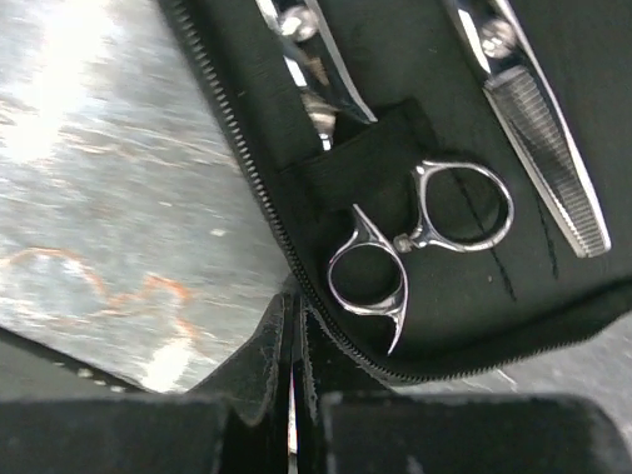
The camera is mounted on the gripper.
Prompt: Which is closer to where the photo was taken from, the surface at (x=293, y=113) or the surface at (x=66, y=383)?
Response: surface at (x=293, y=113)

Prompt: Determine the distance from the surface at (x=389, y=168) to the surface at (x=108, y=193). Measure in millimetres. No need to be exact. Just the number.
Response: 78

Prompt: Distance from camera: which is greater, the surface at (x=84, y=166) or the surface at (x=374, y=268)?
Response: surface at (x=374, y=268)

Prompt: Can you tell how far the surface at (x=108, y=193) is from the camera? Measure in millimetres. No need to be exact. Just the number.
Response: 133

